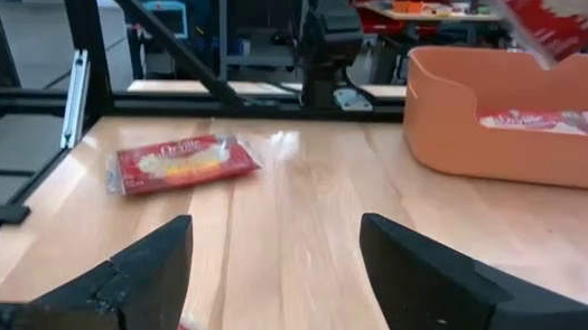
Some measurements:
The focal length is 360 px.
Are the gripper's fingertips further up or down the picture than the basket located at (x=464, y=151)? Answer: The gripper's fingertips are further down in the picture.
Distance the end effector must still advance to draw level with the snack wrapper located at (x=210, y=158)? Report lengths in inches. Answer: The snack wrapper located at (x=210, y=158) is 12.6 inches ahead.
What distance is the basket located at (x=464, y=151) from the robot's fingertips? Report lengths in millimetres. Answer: Around 391 millimetres to the basket located at (x=464, y=151).
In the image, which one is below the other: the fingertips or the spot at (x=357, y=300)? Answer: In the image, the spot at (x=357, y=300) is below the fingertips.
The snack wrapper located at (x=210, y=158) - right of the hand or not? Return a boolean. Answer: False
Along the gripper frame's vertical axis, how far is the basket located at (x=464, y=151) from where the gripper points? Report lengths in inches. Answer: The TCP, moving up or down in the gripper frame to center on the basket located at (x=464, y=151), needs to go 2.9 inches down.
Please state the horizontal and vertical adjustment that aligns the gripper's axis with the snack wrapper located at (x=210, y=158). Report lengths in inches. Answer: Aligning the claw with the snack wrapper located at (x=210, y=158) in gripper coordinates takes 1.9 inches left and 3.6 inches down.
